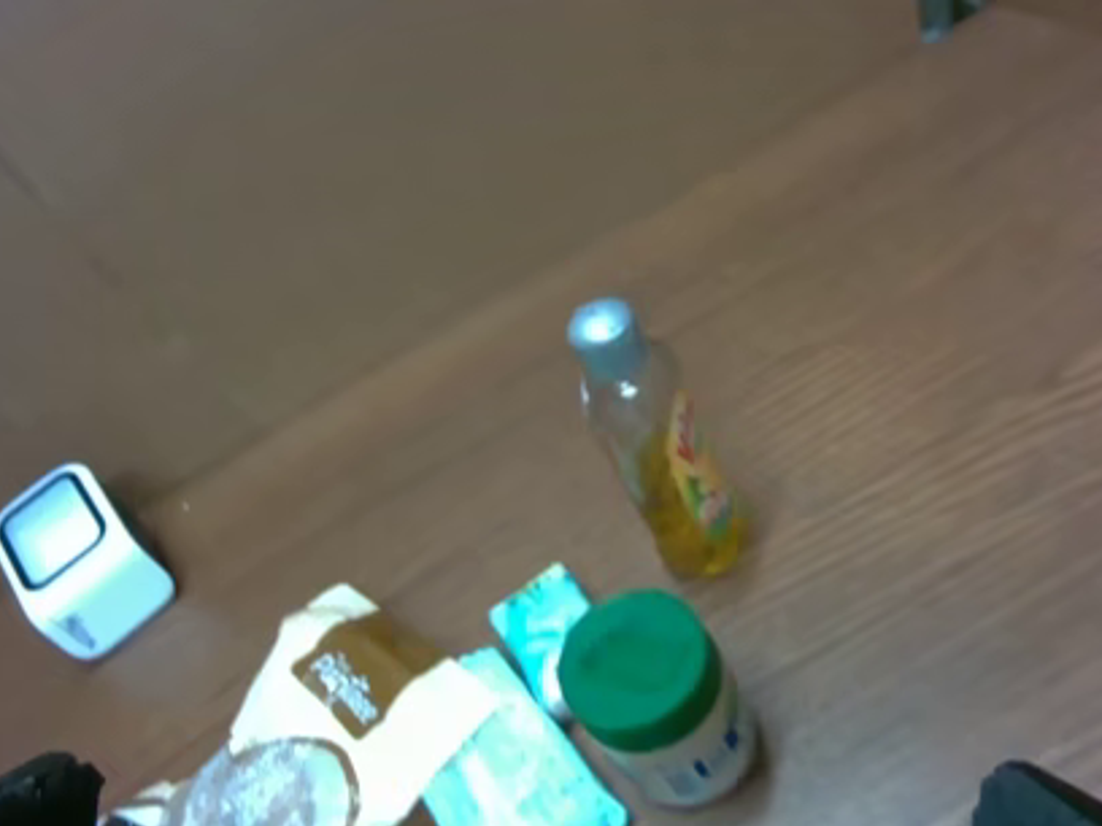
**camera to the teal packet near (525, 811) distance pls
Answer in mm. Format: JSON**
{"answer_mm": 405}

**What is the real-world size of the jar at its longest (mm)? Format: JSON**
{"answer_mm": 98}

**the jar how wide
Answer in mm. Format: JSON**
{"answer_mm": 59}

